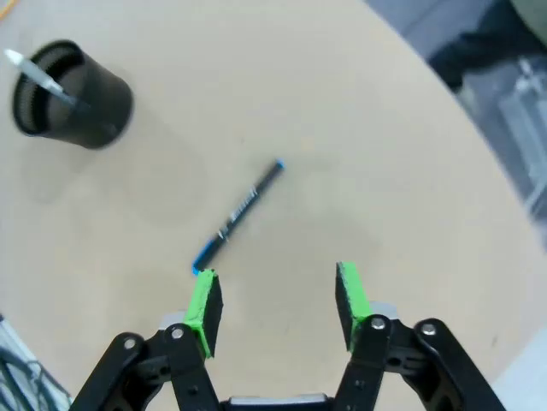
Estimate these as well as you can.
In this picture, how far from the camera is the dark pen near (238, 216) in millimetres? 278 mm
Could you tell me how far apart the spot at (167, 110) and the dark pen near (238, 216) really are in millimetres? 124 mm
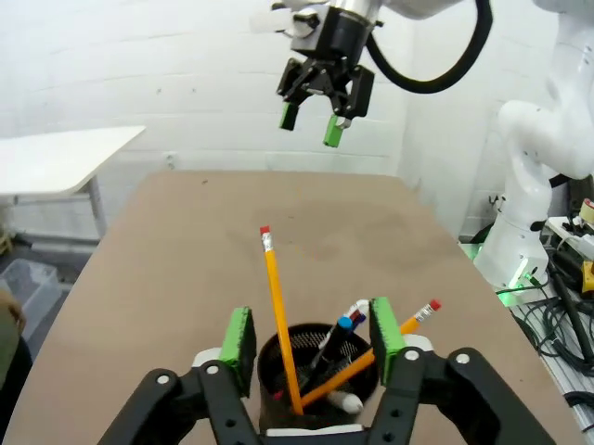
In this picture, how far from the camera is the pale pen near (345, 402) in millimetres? 178 mm
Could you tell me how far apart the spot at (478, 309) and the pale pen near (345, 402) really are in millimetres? 310 mm
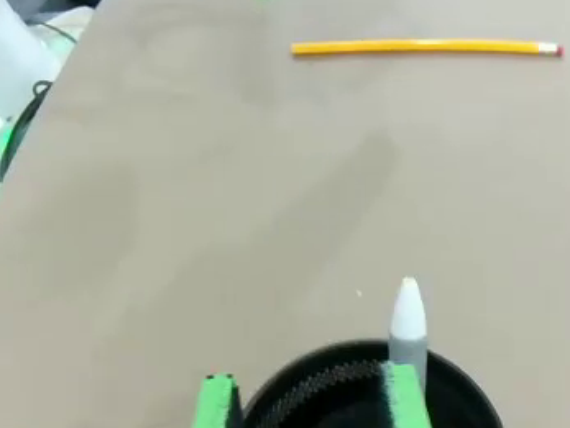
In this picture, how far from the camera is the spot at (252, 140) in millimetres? 376 mm
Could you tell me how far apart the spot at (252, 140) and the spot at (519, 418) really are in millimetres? 230 mm
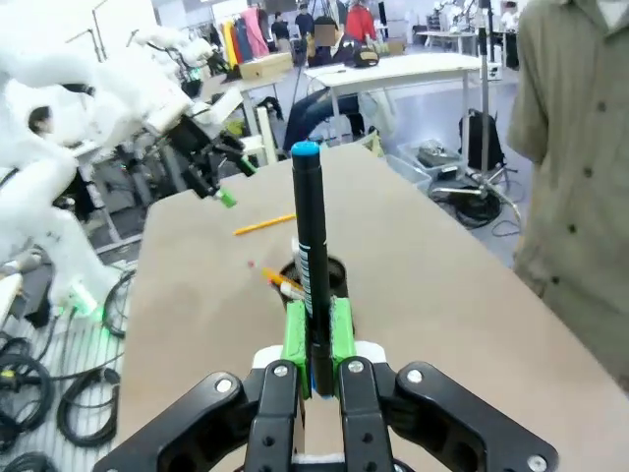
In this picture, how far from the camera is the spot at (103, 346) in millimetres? 665 mm
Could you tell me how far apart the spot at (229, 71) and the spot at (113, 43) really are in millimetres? 1477 mm
